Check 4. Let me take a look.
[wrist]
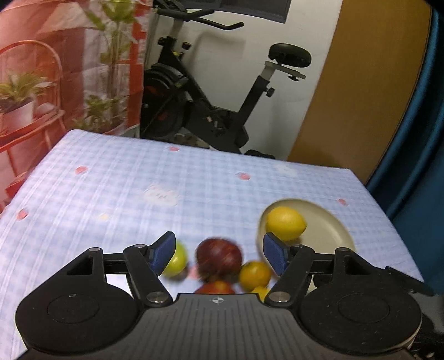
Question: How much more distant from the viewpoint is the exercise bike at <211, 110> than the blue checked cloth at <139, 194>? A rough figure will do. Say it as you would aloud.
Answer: fifty-three centimetres

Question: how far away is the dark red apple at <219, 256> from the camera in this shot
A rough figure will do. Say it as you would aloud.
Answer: twenty-four centimetres

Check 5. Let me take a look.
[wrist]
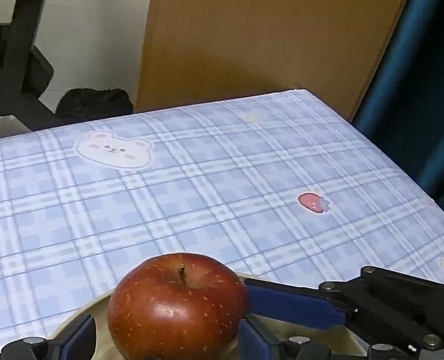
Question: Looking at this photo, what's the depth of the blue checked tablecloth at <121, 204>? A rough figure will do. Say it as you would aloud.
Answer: twenty-six centimetres

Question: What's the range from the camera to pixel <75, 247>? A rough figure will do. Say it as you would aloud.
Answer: twenty-three centimetres

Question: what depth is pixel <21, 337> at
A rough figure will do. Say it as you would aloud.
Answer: seventeen centimetres

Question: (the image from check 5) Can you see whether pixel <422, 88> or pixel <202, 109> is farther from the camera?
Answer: pixel <422, 88>

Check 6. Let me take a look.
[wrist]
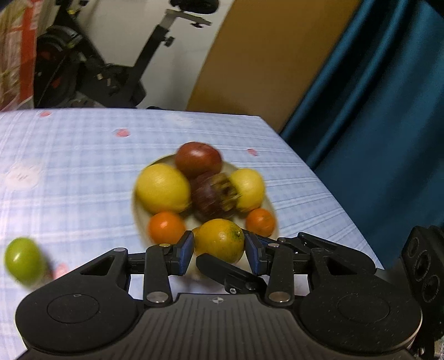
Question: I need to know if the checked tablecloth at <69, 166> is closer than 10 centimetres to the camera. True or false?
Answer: false

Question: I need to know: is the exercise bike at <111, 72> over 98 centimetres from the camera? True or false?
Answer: false

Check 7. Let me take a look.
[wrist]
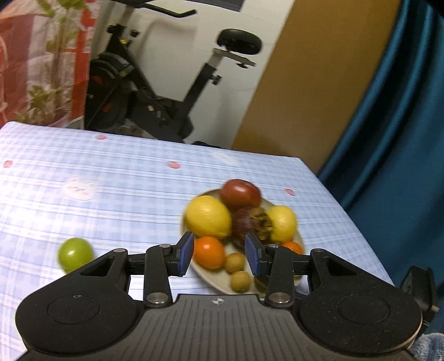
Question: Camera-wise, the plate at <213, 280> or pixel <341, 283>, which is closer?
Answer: pixel <341, 283>

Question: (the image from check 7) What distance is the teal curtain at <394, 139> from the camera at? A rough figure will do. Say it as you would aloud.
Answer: forty-four centimetres

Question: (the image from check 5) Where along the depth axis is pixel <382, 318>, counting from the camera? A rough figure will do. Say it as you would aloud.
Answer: sixteen centimetres

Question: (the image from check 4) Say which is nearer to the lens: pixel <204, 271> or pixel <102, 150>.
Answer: pixel <204, 271>

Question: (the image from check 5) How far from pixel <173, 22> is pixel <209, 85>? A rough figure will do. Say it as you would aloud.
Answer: ten centimetres

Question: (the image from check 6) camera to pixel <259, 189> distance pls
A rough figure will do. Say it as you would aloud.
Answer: twenty-seven centimetres

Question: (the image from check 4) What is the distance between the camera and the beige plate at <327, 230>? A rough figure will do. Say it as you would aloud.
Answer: thirty-eight centimetres

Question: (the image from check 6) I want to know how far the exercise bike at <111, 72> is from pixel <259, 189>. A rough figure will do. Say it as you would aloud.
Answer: eighty centimetres

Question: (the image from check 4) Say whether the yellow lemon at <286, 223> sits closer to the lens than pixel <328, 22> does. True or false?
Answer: true

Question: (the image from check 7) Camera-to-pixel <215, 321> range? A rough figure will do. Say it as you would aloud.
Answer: five centimetres

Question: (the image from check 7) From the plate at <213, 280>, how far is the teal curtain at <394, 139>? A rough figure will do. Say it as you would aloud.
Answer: sixty-one centimetres

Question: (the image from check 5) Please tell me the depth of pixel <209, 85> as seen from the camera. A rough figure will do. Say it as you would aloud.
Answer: fifty centimetres

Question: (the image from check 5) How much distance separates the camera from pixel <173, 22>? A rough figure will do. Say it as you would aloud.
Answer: forty-four centimetres

